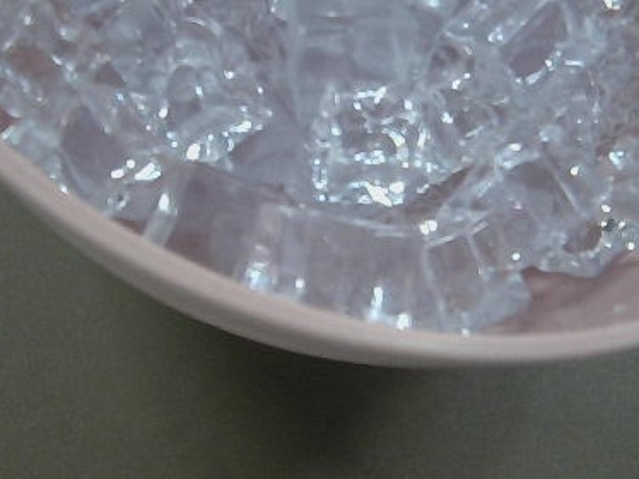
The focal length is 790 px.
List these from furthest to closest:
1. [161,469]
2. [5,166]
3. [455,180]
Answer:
[161,469]
[455,180]
[5,166]

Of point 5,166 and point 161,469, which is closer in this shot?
point 5,166

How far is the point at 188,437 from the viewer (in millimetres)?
190

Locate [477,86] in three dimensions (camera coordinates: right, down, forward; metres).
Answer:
(0.034, -0.033, 0.170)

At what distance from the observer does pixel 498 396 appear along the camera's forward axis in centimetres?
21.1

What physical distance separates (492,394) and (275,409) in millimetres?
58

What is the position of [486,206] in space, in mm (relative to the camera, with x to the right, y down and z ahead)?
(33, -7, 159)

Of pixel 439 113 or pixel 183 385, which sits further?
pixel 183 385

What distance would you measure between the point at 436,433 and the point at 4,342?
0.108m

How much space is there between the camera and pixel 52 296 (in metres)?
0.194

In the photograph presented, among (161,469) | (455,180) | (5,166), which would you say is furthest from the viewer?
(161,469)

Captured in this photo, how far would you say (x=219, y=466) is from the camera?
0.621 feet

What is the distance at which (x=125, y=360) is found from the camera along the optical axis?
0.193 meters

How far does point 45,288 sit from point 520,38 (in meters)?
0.127

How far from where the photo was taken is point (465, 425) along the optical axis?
206 millimetres

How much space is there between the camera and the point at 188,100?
15.2cm

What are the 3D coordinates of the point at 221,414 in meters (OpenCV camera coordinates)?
(-0.024, 0.042, 0.193)

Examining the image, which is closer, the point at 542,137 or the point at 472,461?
the point at 542,137

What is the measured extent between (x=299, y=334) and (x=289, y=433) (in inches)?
3.88

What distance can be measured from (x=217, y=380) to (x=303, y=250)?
7.0 centimetres

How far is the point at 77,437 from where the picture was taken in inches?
7.26

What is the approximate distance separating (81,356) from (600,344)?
12.6 centimetres

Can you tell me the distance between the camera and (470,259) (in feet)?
0.502
